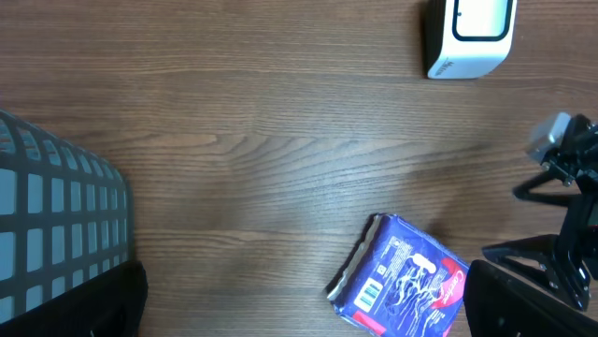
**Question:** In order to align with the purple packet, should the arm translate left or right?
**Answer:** Right

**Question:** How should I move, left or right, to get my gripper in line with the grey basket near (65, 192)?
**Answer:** Left

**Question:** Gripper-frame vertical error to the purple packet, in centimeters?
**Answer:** 20.0 cm down

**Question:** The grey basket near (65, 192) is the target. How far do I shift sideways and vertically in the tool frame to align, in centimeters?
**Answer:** 18.0 cm left; 4.5 cm down

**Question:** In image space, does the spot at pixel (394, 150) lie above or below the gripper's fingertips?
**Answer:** Above

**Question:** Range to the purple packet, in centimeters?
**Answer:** Approximately 33.4 cm

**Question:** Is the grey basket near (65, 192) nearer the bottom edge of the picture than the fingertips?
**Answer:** No

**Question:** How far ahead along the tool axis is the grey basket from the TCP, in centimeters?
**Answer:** Approximately 12.8 cm

